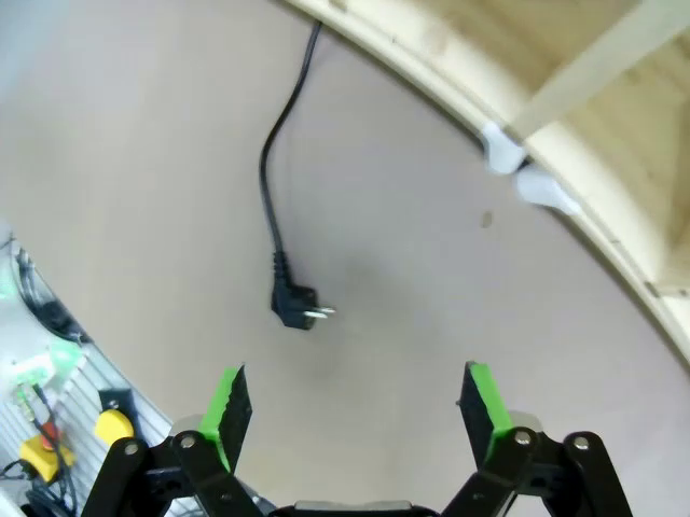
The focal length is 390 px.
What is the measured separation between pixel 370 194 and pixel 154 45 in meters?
0.301

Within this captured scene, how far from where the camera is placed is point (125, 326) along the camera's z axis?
35.5 cm

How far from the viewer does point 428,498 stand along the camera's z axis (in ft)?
1.133

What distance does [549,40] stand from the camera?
0.270m

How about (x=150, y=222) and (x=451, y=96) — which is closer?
(x=451, y=96)

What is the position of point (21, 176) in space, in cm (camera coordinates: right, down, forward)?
(-41.1, -11.5, 36.0)

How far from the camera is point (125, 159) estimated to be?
0.354 meters

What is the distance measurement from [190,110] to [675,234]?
0.484 meters

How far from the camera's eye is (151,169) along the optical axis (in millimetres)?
353

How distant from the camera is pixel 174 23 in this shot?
35.3 cm

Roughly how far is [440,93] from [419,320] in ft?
0.647

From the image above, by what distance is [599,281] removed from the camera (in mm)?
334

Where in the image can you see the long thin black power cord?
(264,173)

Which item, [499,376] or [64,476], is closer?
[499,376]

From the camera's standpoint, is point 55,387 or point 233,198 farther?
point 55,387

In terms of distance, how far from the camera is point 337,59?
0.344 m

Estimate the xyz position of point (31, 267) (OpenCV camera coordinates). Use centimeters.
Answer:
(-49.3, 0.1, 47.2)

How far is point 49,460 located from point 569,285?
0.778 metres
